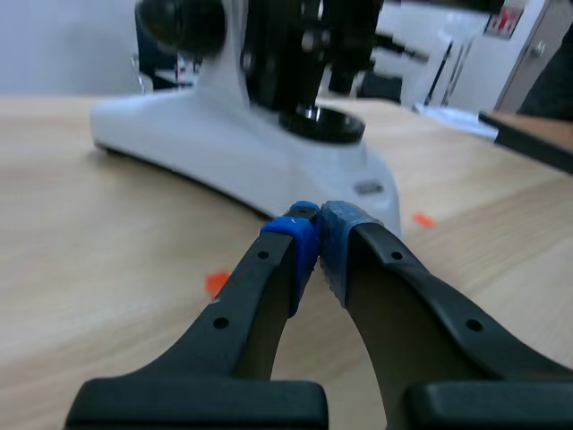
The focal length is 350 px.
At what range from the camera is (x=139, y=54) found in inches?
46.19

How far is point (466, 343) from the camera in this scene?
0.199ft

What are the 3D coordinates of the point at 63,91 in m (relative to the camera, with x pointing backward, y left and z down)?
(-1.197, 0.779, -0.446)

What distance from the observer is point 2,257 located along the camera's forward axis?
200 mm

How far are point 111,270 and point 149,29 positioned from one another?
18.9 centimetres

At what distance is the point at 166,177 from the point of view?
0.32 m

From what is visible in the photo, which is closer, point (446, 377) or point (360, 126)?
point (446, 377)

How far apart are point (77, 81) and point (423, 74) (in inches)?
93.27

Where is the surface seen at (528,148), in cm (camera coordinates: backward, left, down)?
(-81.9, -56.1, -17.2)

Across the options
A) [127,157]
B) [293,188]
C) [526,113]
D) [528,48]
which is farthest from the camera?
[528,48]

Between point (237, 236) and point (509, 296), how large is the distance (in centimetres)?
21.0

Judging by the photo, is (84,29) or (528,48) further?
(528,48)

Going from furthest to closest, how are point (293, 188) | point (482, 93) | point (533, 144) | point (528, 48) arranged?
point (482, 93) > point (528, 48) > point (533, 144) > point (293, 188)

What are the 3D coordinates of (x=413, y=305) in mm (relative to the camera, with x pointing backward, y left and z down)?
(-75, -26, 18)

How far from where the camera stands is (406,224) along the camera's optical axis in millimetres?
330

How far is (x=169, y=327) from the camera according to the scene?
0.599ft

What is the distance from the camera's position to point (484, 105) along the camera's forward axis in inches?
112.20

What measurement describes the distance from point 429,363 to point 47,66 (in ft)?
4.74

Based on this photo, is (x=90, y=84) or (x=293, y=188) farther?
(x=90, y=84)

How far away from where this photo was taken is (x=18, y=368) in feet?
0.49

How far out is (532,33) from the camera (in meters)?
2.53

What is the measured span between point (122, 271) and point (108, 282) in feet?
0.04

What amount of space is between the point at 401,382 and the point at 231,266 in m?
0.16
